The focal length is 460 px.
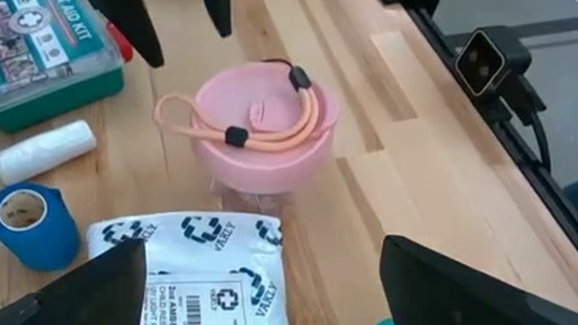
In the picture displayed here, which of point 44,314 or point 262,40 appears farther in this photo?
point 262,40

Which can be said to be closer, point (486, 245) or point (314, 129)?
point (314, 129)

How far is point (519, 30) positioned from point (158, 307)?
6.500ft

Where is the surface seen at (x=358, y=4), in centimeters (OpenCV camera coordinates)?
(7.1, -16.7, 50.4)

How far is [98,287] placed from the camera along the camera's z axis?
0.239ft

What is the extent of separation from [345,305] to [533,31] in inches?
75.26

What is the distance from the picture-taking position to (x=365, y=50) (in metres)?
0.463

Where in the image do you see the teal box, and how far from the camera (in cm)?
(36,43), 35.2 cm

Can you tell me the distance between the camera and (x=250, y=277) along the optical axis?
26.5cm

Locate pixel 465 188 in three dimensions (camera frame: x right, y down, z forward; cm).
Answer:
(13.5, 2.1, 37.6)

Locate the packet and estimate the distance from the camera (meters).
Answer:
(212, 315), 0.245 meters

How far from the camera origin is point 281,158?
0.266m

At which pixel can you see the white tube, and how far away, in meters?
(44, 150), 0.323 meters

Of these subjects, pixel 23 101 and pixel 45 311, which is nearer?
pixel 45 311

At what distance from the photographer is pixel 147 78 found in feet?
1.338

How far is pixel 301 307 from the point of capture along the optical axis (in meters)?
0.302

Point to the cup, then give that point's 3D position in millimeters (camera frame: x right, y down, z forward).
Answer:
(264, 129), at (-15, -20, 277)

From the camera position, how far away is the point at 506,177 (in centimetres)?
38.8

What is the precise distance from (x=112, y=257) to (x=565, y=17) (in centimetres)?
225.9

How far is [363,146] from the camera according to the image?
390 mm

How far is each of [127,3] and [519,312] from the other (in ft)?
0.824
